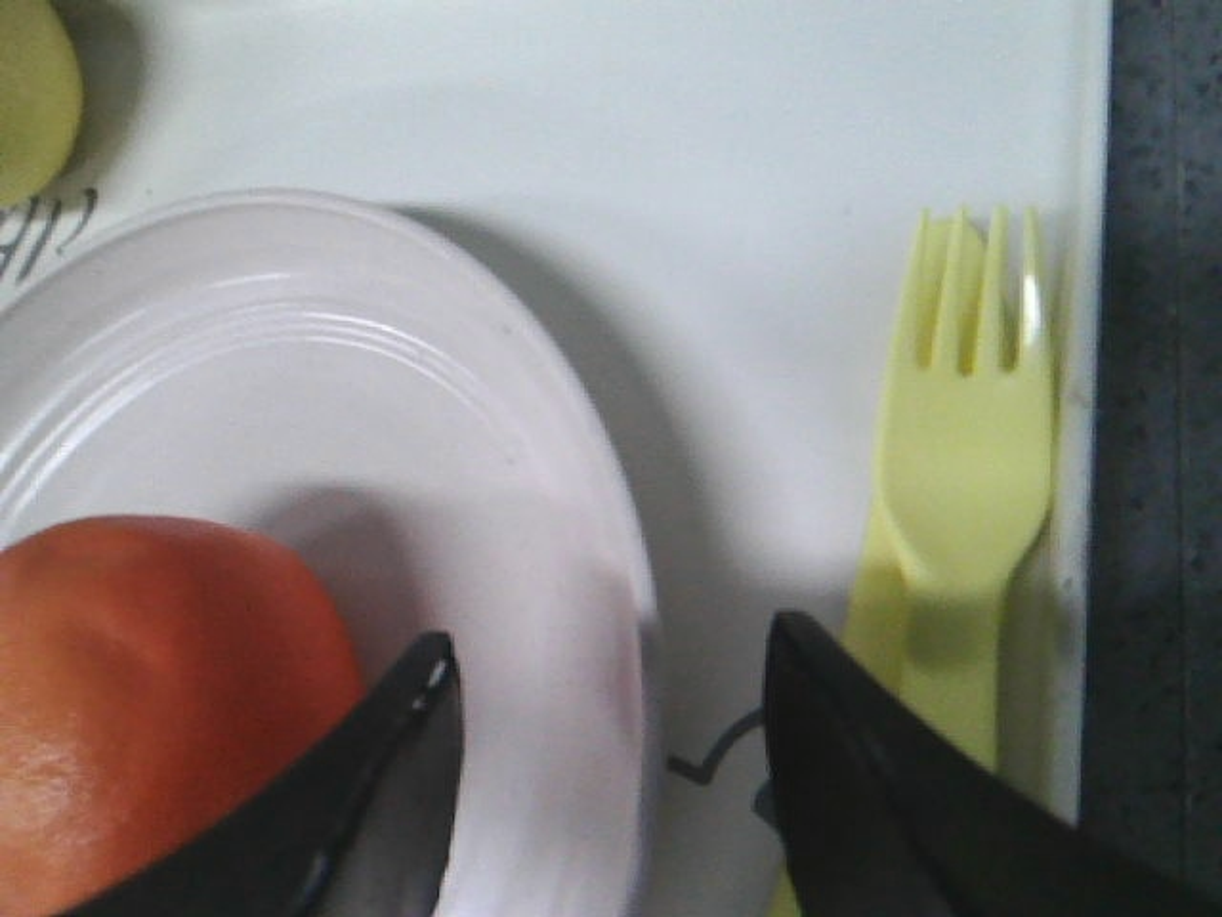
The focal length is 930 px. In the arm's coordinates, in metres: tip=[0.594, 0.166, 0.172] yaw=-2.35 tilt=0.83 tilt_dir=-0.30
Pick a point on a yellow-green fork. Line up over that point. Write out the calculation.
Yellow-green fork: pixel (967, 478)
Where the gripper would land: (715, 706)
Error right in the picture ≈ 0.042 m
Error up in the picture ≈ 0.027 m
Picture right, in the arm's axes = (cos(yaw), sin(yaw)) = (cos(-2.35), sin(-2.35)) = (-0.703, -0.711)
Picture up, in the arm's axes = (-sin(yaw), cos(yaw)) = (0.711, -0.703)
Move = error right × picture right + error up × picture up = 0.042 × (-0.703, -0.711) + 0.027 × (0.711, -0.703) = (-0.010, -0.049) m
Target = tip + move = (0.594, 0.166) + (-0.010, -0.049) = (0.584, 0.117) m
Distance to move = √((-0.010)² + (-0.049)²) = 0.050 m
Lined up before the move (within 0.02 m)? 0.050 ≥ 0.02, so no
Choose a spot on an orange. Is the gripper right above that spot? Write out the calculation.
Orange: pixel (153, 686)
Where the gripper would land: (715, 706)
Error right in the picture ≈ -0.061 m
Error up in the picture ≈ 0.003 m
Picture right, in the arm's axes = (cos(yaw), sin(yaw)) = (cos(-2.35), sin(-2.35)) = (-0.703, -0.711)
Picture up, in the arm's axes = (-sin(yaw), cos(yaw)) = (0.711, -0.703)
Move = error right × picture right + error up × picture up = -0.061 × (-0.703, -0.711) + 0.003 × (0.711, -0.703) = (0.045, 0.041) m
Target = tip + move = (0.594, 0.166) + (0.045, 0.041) = (0.639, 0.207) m
Distance to move = √(0.045² + 0.041²) = 0.061 m
Lined up (within 0.02 m)? 0.061 ≥ 0.02, so no
